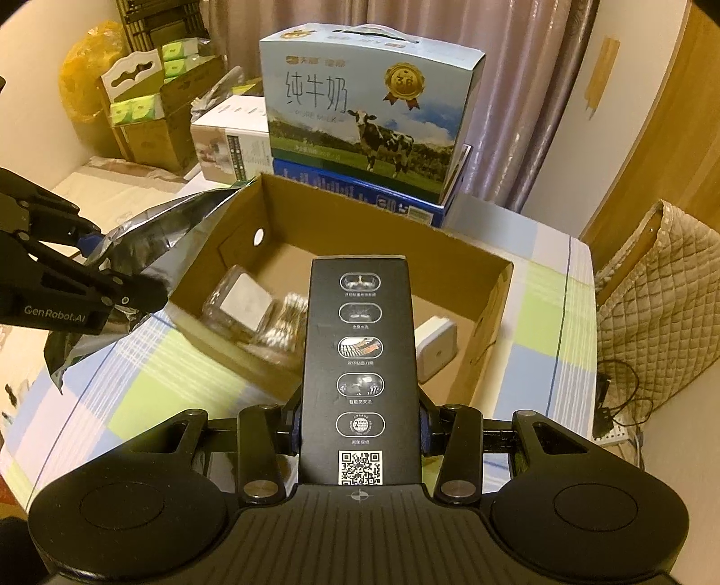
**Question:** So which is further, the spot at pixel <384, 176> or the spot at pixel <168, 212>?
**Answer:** the spot at pixel <384, 176>

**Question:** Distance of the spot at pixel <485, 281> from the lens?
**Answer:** 39.1 centimetres

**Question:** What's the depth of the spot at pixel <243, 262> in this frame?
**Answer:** 46.1 centimetres

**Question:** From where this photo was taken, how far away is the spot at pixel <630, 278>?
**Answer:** 50.2 centimetres

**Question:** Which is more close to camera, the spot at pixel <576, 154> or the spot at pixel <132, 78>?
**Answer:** the spot at pixel <576, 154>

